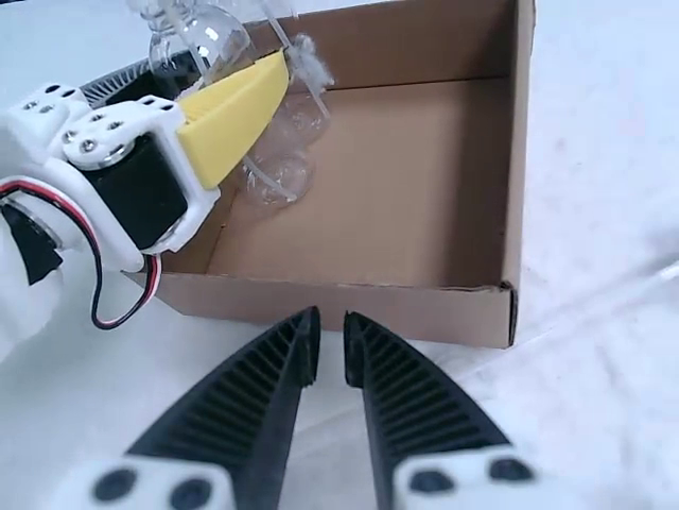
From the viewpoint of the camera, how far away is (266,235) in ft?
0.925

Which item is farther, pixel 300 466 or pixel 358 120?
pixel 358 120

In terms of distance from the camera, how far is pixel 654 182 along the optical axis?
0.802 feet

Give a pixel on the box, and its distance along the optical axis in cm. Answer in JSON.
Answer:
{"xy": [424, 308], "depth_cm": 18.5}

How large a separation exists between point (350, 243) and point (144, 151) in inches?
5.07

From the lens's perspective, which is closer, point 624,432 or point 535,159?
point 624,432

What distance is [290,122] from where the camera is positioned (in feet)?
0.992

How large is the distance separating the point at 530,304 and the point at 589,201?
0.068 meters

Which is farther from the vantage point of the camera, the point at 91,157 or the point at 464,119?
the point at 464,119

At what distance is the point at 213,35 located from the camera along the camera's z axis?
0.200 meters

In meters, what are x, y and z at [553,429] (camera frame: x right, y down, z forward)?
(0.080, 0.068, 0.188)

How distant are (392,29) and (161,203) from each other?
0.600 feet

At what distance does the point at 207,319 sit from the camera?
10.02 inches

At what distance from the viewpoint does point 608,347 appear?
203mm

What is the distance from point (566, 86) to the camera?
29.2cm

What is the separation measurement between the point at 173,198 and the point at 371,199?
0.132 meters

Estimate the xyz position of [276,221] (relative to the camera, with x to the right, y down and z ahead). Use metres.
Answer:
(-0.043, -0.020, 0.285)

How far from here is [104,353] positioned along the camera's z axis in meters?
0.260
